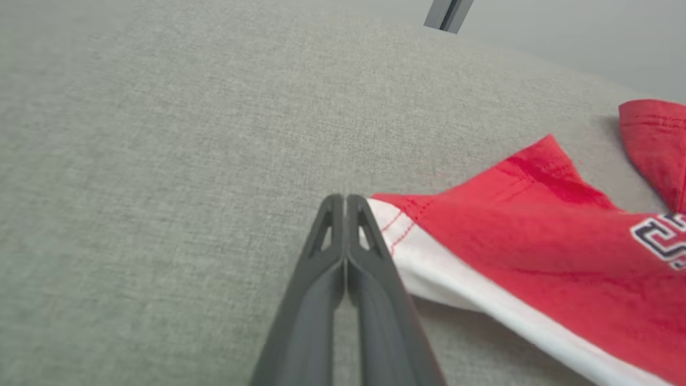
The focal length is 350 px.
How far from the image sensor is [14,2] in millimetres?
200

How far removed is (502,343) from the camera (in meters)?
0.126

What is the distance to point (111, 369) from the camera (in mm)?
100

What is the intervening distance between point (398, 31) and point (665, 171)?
0.686 feet

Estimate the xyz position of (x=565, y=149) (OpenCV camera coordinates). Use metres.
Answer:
(0.138, -0.027, 0.207)

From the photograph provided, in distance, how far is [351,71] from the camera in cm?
21.5

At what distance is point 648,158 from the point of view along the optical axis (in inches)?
8.27

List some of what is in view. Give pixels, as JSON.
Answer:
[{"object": "garment", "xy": [608, 269]}]

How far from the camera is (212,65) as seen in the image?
19.2 cm

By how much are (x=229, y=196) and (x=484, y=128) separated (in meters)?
0.151

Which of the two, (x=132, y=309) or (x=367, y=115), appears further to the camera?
(x=367, y=115)

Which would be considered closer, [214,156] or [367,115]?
[214,156]

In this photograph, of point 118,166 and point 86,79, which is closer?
point 118,166

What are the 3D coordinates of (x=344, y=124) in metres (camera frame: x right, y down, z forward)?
(0.001, -0.036, 0.180)

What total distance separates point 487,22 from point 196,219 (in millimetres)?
613

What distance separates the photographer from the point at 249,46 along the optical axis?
0.697 feet

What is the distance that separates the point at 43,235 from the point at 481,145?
20.0 centimetres

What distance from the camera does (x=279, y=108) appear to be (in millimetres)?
179
